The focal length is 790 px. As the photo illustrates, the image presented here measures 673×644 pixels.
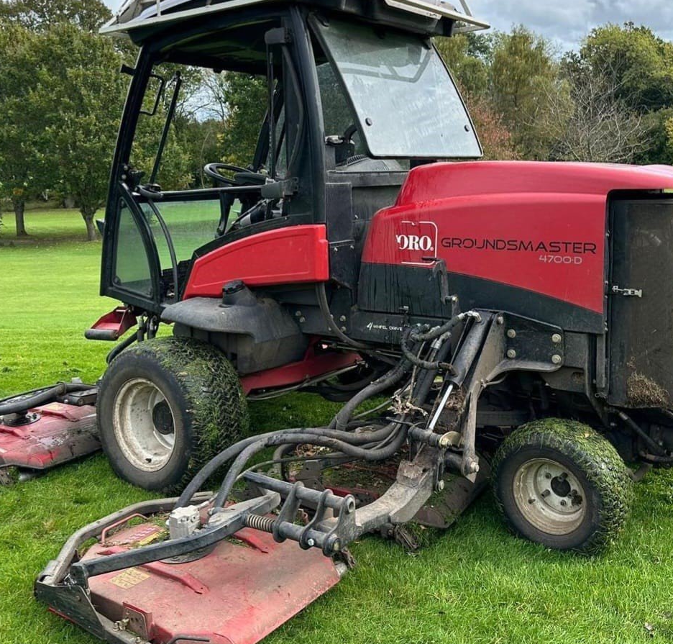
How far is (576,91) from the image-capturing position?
102 ft

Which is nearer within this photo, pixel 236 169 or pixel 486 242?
pixel 486 242

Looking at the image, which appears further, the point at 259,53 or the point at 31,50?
the point at 31,50

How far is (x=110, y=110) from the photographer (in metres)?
28.7

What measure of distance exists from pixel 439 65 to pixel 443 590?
3089 mm

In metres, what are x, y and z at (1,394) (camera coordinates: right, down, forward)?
(-2.94, 0.64, 6.86)

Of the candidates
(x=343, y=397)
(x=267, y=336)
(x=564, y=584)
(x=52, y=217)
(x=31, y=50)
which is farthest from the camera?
(x=52, y=217)

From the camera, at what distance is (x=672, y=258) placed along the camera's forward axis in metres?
3.59

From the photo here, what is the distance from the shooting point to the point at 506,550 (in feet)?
12.8

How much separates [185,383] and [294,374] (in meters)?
0.97

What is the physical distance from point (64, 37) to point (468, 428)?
96.8ft

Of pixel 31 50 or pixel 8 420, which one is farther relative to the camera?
pixel 31 50

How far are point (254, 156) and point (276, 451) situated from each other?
9.38 ft

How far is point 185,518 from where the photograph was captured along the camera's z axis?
130 inches

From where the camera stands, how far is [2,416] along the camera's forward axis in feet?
17.2

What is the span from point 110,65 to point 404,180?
27709mm

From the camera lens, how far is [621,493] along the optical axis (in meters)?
3.65

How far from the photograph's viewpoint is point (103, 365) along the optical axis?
8122mm

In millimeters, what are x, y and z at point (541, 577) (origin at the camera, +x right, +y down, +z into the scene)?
(928, 1154, 3645)

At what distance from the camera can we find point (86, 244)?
30845 mm

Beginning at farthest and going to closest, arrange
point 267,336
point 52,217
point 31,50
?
point 52,217
point 31,50
point 267,336

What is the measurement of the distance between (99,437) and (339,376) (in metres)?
1.75

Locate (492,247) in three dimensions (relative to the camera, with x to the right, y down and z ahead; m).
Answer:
(0.76, -0.36, 3.86)
